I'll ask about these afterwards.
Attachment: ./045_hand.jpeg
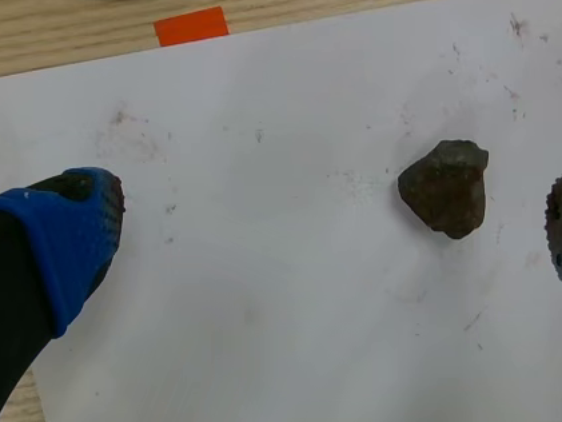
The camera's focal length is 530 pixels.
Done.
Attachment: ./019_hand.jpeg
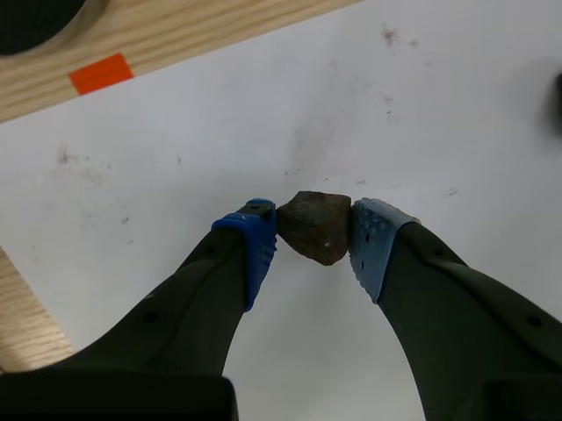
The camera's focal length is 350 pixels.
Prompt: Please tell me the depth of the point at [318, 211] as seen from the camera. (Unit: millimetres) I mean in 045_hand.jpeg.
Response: 159mm.

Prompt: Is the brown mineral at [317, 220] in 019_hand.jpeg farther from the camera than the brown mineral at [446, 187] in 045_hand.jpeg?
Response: No.

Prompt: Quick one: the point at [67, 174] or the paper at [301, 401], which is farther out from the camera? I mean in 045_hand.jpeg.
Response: The paper at [301, 401].

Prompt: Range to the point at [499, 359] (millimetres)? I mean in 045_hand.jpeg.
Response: 168mm.

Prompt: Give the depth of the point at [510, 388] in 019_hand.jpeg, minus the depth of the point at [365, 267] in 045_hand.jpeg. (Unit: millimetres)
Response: -111mm.

